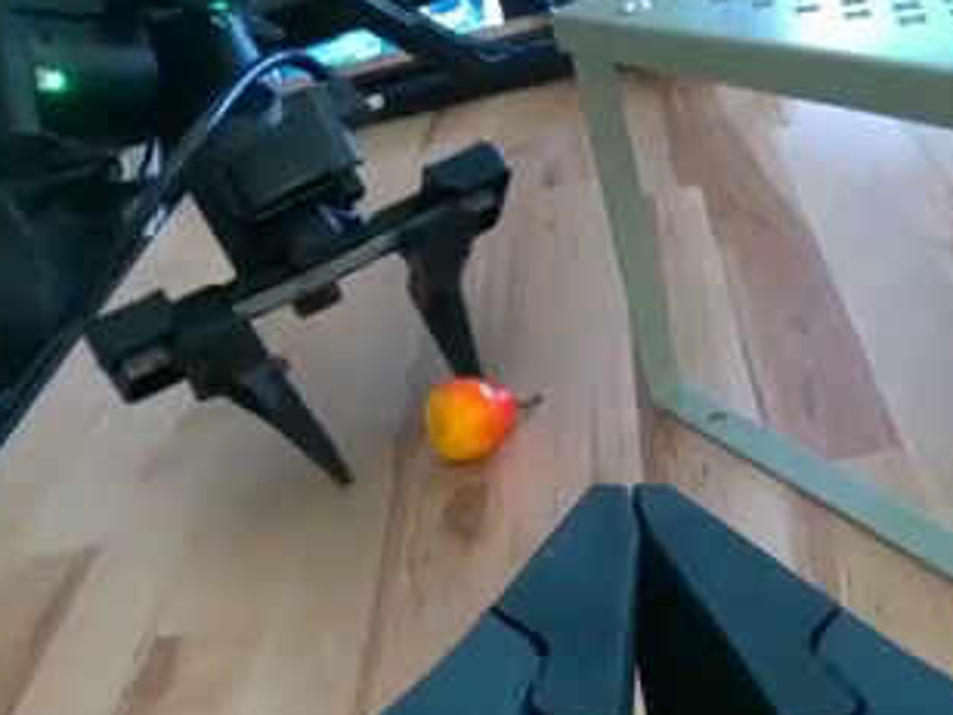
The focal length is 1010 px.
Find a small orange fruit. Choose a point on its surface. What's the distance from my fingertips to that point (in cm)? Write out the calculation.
Where the fingertips would meet: pixel (647, 517), depth: about 10.9 cm
Small orange fruit: pixel (471, 407), depth: about 38.0 cm
Forward = object depth - fingertip depth = 38.0 - 10.9 = 27.1 cm
Right of the fingertips: about -4.0 cm
Down from the fingertips: about 0.4 cm
Straight-line distance = sqrt(forward^2 + right^2 + down^2) = sqrt(27.1^2 + (-4.0)^2 + 0.4^2) = 27.4 cm
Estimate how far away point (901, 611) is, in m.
0.282
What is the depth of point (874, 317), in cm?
39.8
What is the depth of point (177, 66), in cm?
40.2
